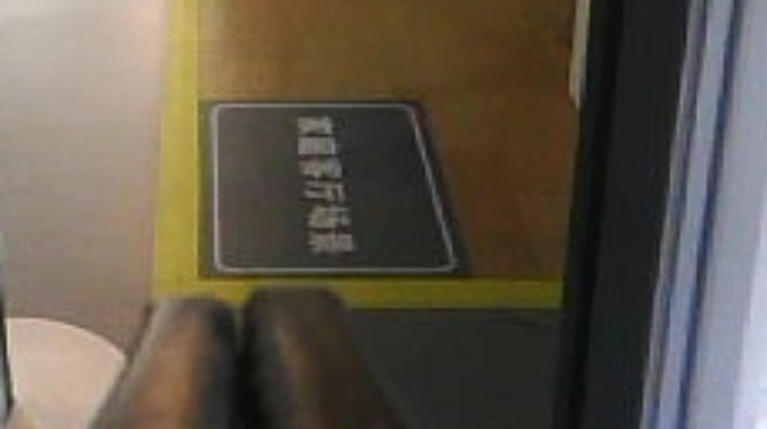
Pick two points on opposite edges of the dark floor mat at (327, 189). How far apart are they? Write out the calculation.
Actual span ≈ 28.6 cm
Endpoints: (209, 189), (443, 189)
Apparent span = 443 − 209 = 234 px
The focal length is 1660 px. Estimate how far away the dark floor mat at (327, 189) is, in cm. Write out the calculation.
Depth = focal length × actual span / apparent span = 1660 × 28.6 / 234 = 202.9 cm
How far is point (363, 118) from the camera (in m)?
2.182
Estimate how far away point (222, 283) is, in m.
1.843
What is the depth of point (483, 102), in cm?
223.2
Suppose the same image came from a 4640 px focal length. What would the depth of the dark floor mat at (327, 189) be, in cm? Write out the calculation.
Depth = focal length × actual span / apparent span = 4640 × 28.6 / 234 = 567.1 cm
